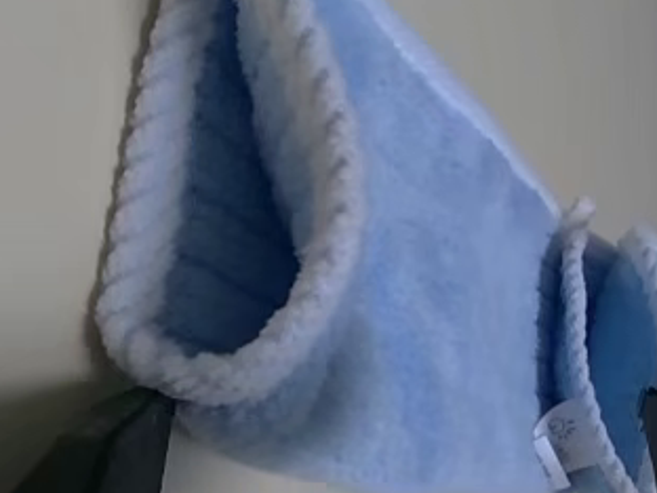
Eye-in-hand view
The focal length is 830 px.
- est. distance the light blue terry towel at <407, 302> to the white tag at <563, 439>: 11.8 cm
- the white tag at <563, 439> grasp width: 1.9 cm
- nearer item, the white tag at <563, 439> vs the light blue terry towel: the light blue terry towel
